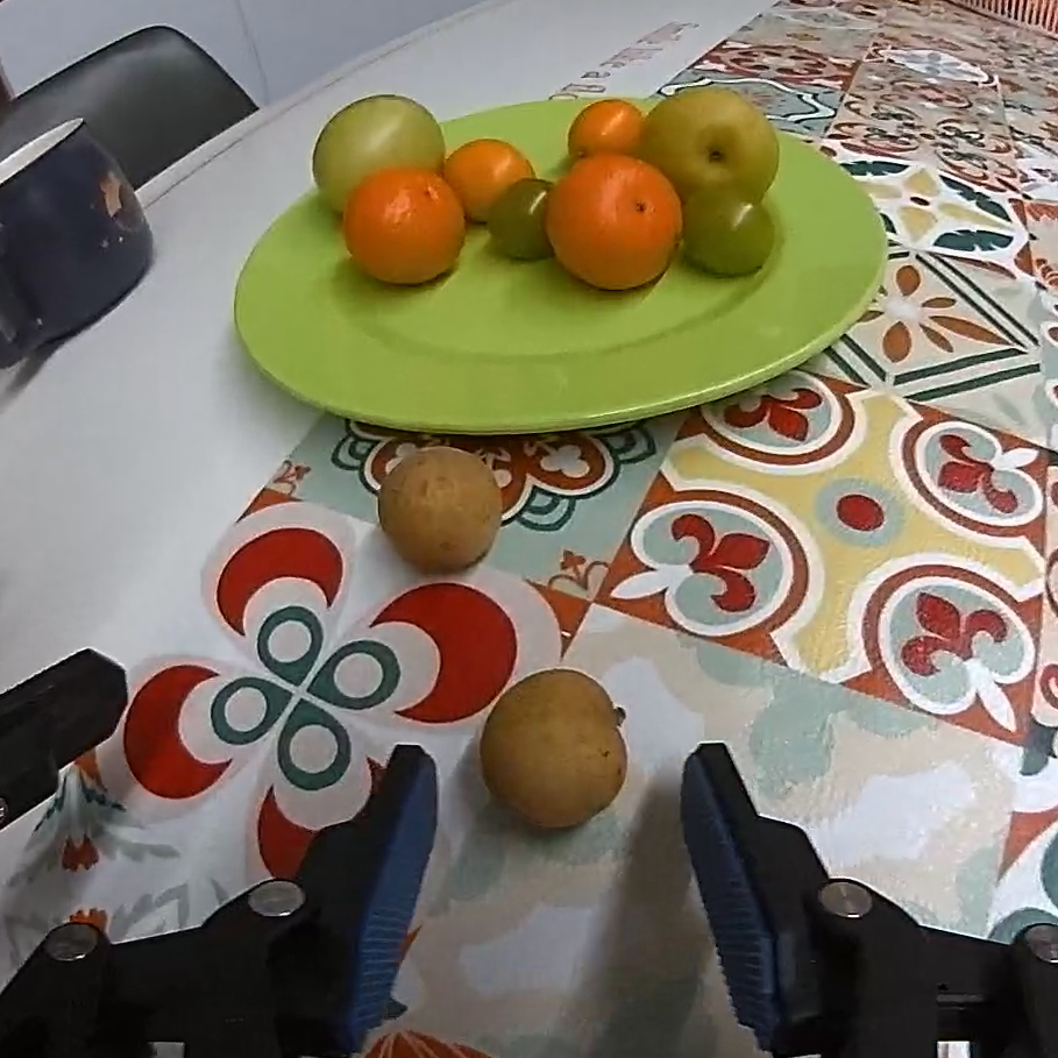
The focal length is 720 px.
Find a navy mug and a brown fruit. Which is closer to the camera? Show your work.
Navy mug: at (54, 233), depth ≈ 22.3 cm
Brown fruit: at (551, 747), depth ≈ 11.4 cm
Compare the depths: 11.4 < 22.3
Closer: brown fruit
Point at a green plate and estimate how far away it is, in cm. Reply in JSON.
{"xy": [492, 348], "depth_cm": 19.7}
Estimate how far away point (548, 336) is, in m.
0.198
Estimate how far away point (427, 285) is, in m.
0.222
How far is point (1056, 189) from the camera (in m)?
0.254
